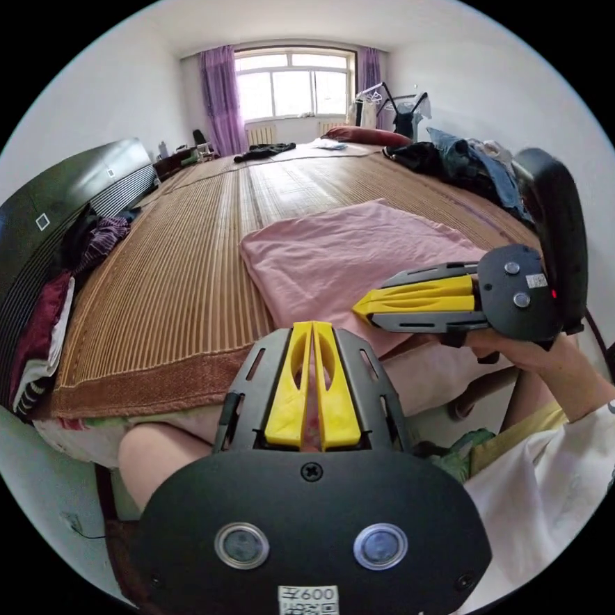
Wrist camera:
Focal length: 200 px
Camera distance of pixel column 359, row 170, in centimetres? 90.5 cm
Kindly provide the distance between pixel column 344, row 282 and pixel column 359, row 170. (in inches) 36.2 in
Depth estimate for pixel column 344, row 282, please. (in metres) 0.343 m
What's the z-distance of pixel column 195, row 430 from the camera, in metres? 0.234 m
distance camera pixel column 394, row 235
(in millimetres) 432 mm
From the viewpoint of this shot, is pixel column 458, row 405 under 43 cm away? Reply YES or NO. NO
